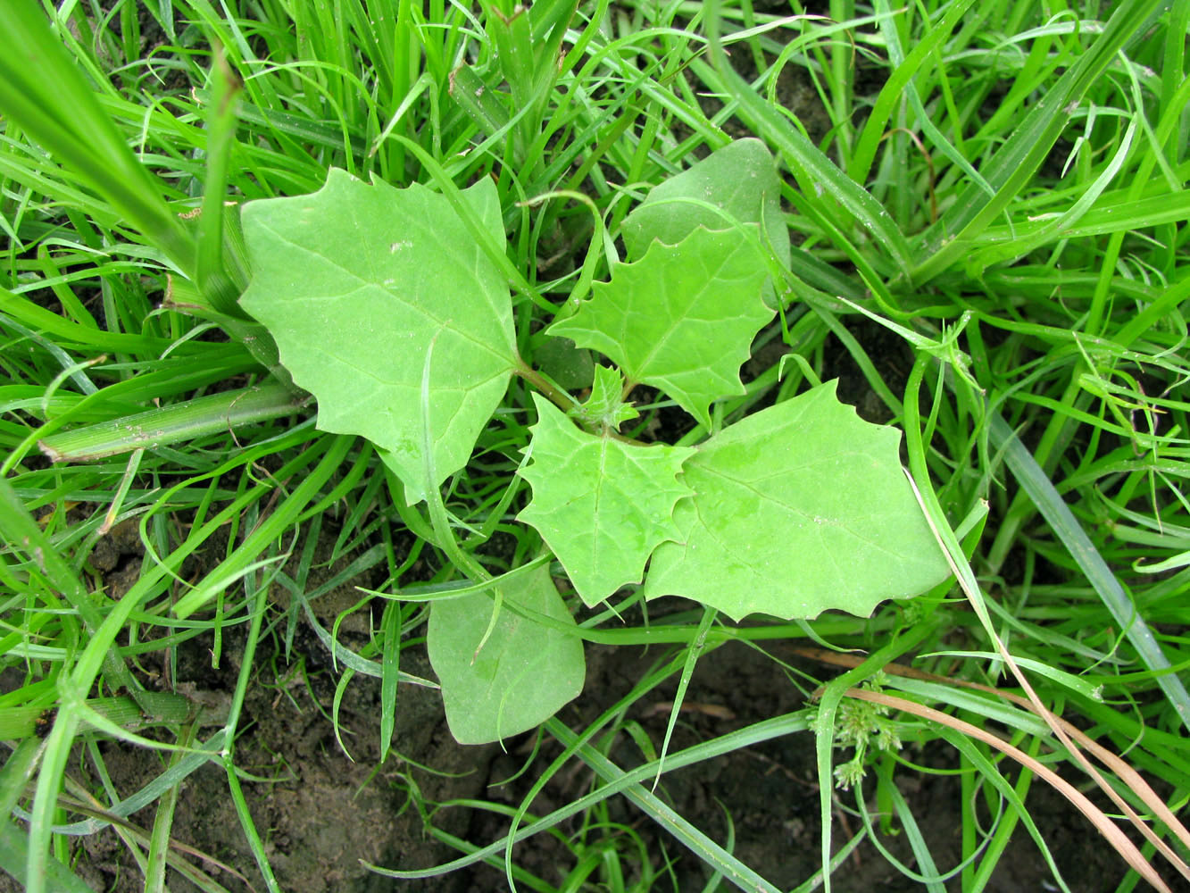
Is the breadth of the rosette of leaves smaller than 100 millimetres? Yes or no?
no

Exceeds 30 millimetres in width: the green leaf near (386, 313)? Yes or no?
yes

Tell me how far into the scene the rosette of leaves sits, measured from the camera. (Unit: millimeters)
220

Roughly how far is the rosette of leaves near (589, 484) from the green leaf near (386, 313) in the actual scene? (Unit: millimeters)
52

